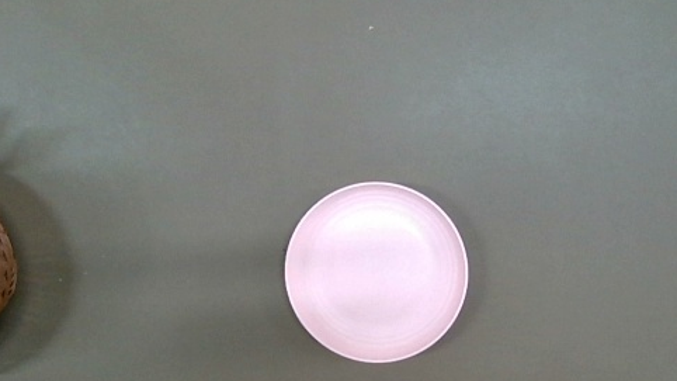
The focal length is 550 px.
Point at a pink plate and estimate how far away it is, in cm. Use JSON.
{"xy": [375, 270], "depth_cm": 59.8}
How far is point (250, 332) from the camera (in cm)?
61.3
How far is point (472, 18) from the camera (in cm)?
57.6
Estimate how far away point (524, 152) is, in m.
0.59
